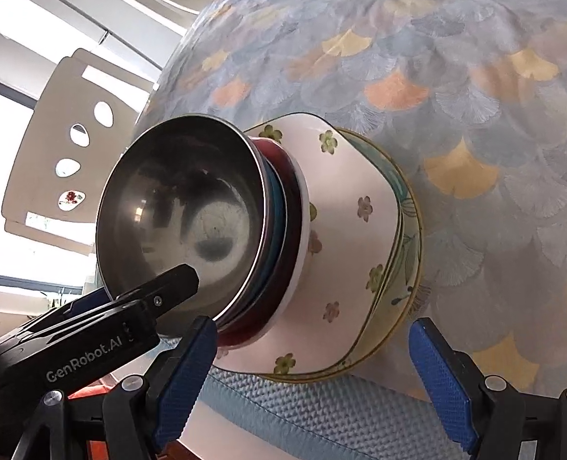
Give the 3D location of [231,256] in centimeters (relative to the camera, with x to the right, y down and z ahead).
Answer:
(-3.0, 1.5, 17.3)

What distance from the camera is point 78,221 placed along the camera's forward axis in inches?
19.39

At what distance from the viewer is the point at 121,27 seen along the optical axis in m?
0.763

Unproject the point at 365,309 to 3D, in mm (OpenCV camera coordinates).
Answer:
(47, 46, 165)

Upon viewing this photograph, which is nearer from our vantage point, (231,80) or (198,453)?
(198,453)

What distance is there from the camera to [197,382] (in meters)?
0.092

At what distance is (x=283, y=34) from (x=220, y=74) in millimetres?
97

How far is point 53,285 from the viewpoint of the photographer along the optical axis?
146.6cm

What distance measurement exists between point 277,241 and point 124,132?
53.2 cm

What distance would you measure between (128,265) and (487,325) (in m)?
0.238

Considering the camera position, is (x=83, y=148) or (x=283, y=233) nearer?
(x=283, y=233)

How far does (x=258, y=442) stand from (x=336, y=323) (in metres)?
0.153

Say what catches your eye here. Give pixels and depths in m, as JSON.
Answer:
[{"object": "white square flowered plate", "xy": [346, 247], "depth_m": 0.202}, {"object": "yellow-green plate", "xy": [408, 247], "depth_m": 0.180}]

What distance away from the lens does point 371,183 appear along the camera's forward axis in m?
0.184

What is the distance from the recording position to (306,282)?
0.221 m

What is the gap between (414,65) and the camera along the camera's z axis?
0.232 meters

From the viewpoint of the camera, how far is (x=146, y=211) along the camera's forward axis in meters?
0.179
